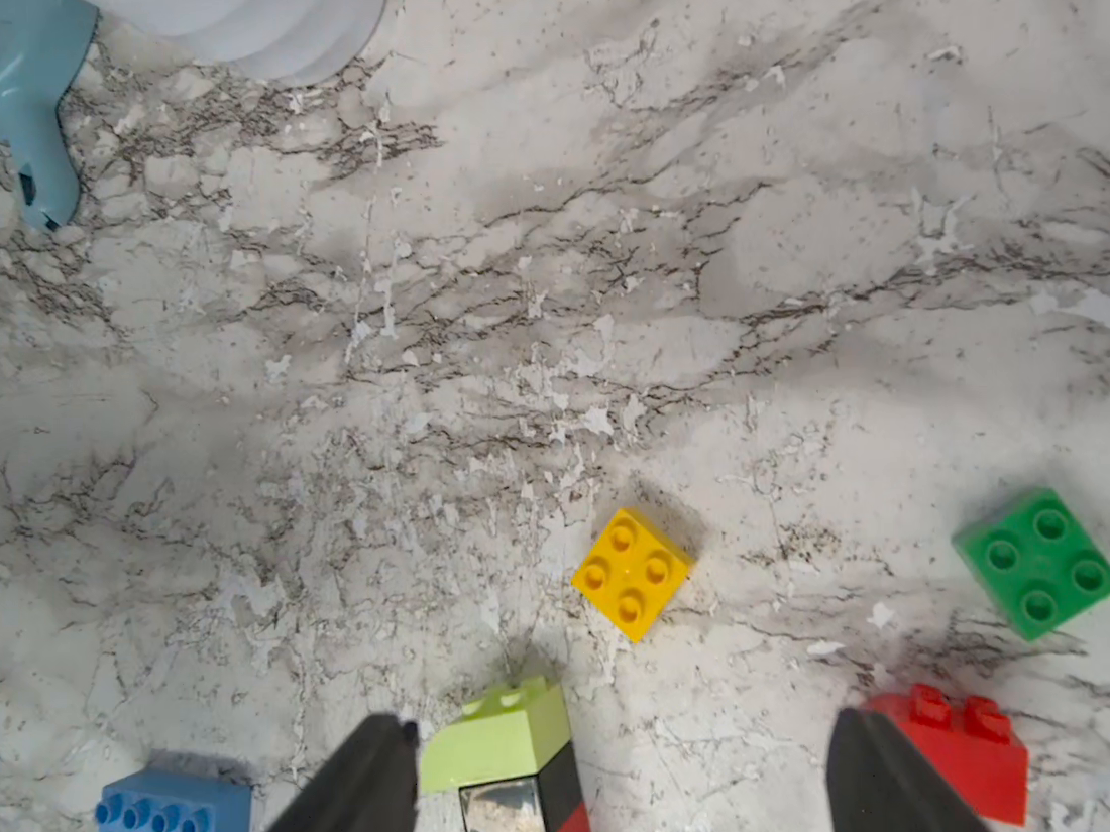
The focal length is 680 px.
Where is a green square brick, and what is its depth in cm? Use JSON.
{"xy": [1033, 556], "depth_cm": 20.5}
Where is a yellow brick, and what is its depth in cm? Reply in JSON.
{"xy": [630, 576], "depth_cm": 24.1}
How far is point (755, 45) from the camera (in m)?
0.28
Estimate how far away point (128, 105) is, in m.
0.38
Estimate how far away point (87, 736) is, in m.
0.33
